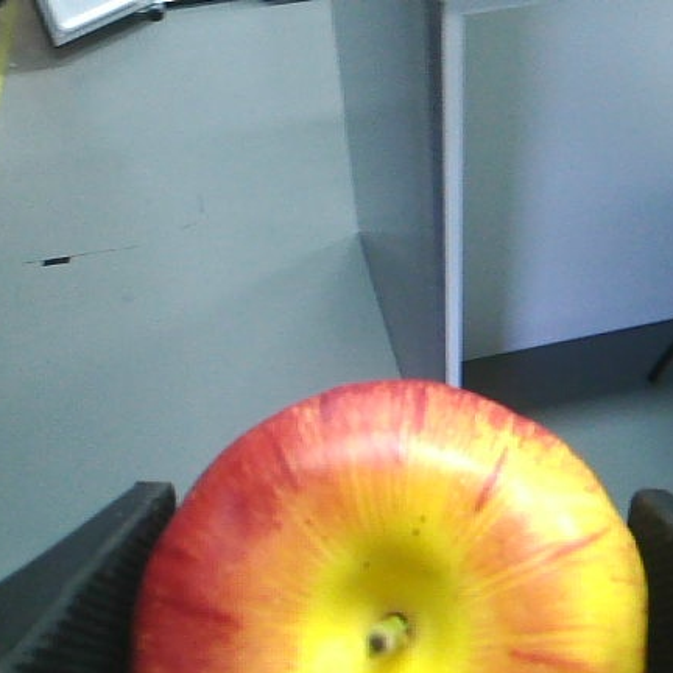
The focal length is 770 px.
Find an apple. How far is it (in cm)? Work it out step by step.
Position in the image: (399, 569)
Edges: (148, 563), (641, 563)
Size in pixels = 641 - 148 = 493 px
Physical size: about 6.6 cm
Depth = focal length * physical size / size in pixels = 770 * 6.6 / 493 = 10.3 cm
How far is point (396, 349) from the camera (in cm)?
159.0
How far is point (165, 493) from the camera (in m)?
0.118
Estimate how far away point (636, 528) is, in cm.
11.4
